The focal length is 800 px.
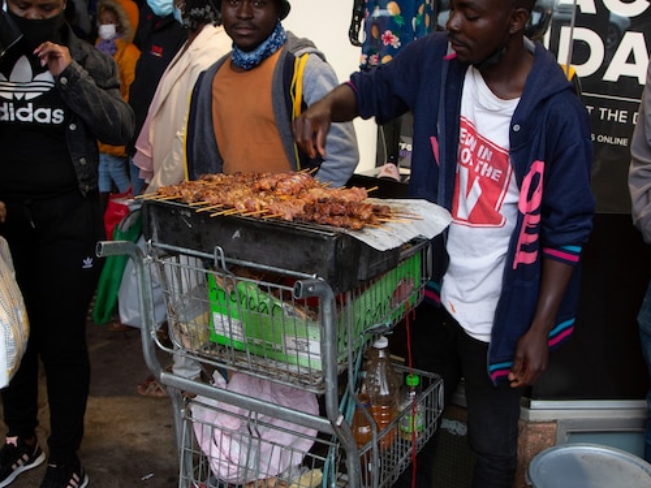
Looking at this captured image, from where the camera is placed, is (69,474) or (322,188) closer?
(322,188)

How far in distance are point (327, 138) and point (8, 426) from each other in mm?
1999

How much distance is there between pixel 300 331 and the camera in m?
2.10

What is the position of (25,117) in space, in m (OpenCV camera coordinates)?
(-1.14, -0.48, 3.02)

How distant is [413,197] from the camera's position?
107 inches

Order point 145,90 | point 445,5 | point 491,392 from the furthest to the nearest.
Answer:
1. point 145,90
2. point 445,5
3. point 491,392

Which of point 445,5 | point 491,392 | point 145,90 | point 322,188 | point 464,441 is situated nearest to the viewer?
point 322,188

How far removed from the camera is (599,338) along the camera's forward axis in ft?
10.3

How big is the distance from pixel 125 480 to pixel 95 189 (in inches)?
53.5

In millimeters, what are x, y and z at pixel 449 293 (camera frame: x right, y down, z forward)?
(410, 163, 2651)

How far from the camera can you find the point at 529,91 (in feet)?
7.78

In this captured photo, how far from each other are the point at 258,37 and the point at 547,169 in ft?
3.96

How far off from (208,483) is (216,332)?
67cm

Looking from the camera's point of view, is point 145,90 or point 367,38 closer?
point 367,38

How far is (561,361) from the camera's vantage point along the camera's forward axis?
123 inches

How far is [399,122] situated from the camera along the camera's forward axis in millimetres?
4265

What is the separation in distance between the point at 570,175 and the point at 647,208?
18.7 inches

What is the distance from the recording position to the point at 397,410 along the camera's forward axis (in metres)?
2.67

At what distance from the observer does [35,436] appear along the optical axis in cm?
369

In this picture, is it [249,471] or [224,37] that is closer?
[249,471]

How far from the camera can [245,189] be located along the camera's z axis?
2.22 meters

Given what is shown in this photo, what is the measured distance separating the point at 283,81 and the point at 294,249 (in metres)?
1.15

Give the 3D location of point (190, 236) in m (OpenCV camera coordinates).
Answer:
(-0.36, -0.02, 2.15)
